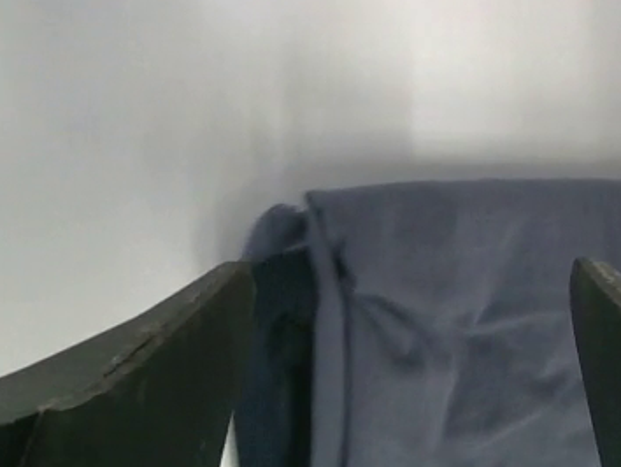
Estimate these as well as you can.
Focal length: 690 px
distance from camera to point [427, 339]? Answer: 21.1 centimetres.
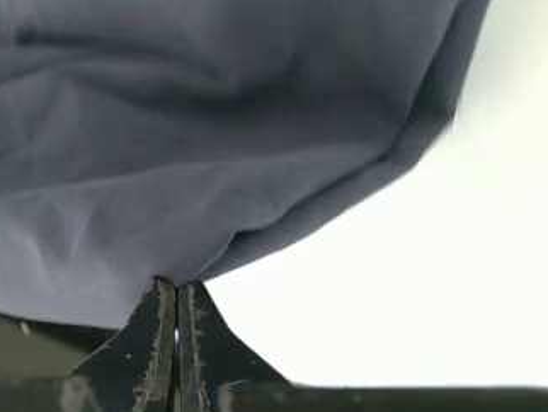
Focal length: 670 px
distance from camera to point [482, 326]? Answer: 30.7 centimetres.
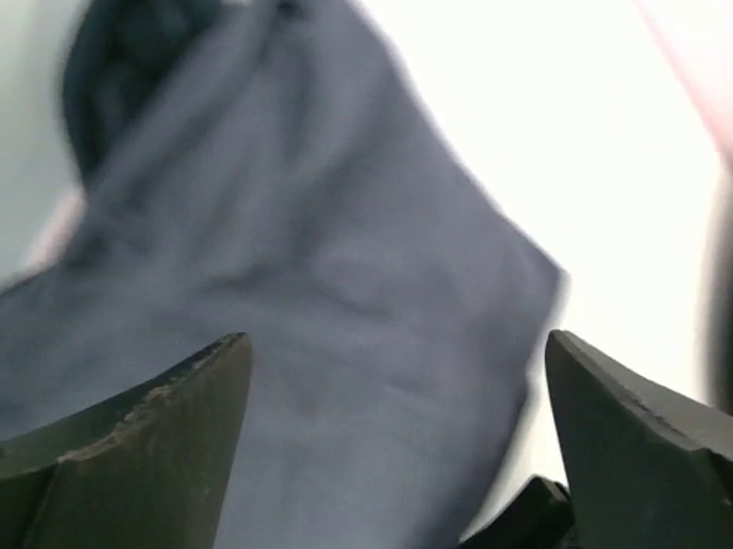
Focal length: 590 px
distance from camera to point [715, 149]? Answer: 60.1 centimetres.
